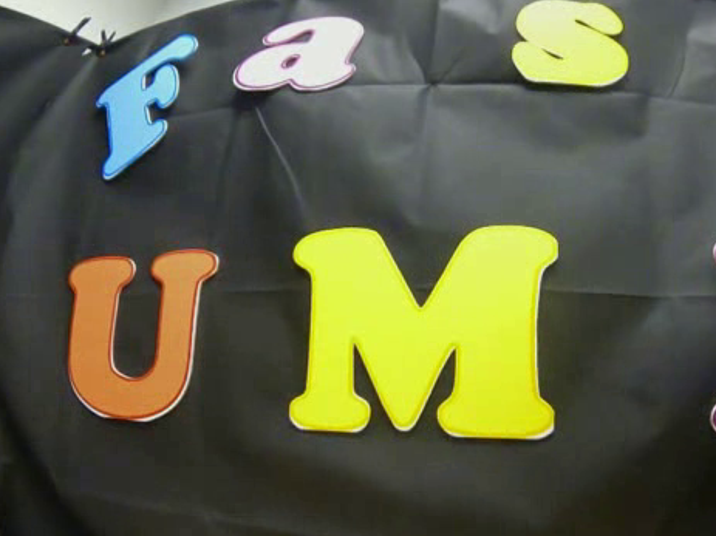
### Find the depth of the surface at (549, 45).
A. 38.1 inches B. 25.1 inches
B.

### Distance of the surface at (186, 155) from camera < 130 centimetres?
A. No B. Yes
B.

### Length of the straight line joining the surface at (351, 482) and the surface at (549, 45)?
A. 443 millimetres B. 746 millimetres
B.

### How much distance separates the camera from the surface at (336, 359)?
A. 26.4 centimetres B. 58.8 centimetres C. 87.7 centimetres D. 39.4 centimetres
B.

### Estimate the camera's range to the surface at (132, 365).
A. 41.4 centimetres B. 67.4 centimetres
B.

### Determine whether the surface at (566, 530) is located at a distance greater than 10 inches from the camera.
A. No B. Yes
B.

